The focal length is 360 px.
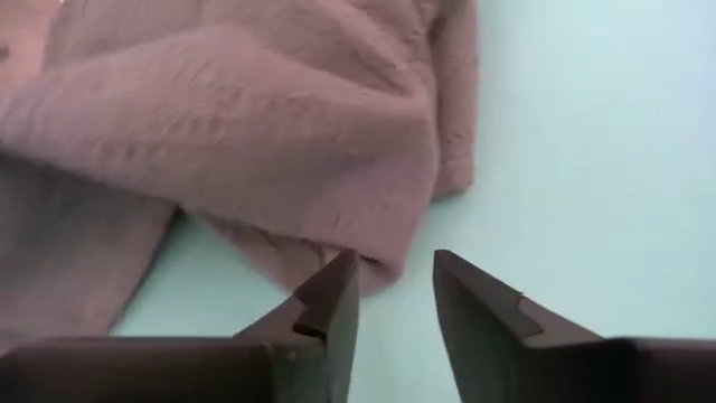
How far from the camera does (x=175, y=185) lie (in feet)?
0.429

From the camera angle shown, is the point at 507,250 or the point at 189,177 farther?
the point at 507,250

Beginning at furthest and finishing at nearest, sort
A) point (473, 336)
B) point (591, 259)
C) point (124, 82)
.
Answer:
point (591, 259)
point (124, 82)
point (473, 336)

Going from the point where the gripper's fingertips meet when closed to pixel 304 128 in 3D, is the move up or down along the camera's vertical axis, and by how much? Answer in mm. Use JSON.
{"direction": "up", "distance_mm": 46}

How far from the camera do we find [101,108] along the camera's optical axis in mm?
120

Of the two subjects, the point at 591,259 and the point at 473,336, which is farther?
the point at 591,259

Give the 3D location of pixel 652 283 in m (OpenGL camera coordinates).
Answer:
(0.140, -0.038, -0.171)

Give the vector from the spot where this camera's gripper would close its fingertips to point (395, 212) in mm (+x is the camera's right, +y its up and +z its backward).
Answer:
(6, 14, -54)

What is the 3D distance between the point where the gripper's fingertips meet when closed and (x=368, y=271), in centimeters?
6.9

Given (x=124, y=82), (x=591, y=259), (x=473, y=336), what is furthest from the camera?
(x=591, y=259)

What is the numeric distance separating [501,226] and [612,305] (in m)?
0.061

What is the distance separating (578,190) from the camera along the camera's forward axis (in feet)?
0.647

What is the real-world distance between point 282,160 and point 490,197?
120 millimetres

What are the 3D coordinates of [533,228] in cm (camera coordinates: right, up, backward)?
(9.1, -1.4, -19.0)

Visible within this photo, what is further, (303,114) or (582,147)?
(582,147)

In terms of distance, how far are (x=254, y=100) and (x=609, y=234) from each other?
0.182m

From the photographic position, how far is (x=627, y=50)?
0.234 m

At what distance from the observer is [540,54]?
0.792ft

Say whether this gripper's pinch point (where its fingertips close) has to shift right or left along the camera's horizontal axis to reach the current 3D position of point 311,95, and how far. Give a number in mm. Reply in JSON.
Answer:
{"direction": "left", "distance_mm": 28}

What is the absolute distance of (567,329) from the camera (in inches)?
2.41

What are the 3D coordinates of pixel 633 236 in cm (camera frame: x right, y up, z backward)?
(13.9, -1.7, -18.2)

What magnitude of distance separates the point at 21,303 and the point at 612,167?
313 mm

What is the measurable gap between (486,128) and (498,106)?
0.061ft

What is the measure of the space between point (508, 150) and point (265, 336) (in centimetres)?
19.2

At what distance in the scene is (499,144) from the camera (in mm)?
214

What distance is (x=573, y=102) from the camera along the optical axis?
224 mm

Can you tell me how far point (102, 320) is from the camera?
0.183 m
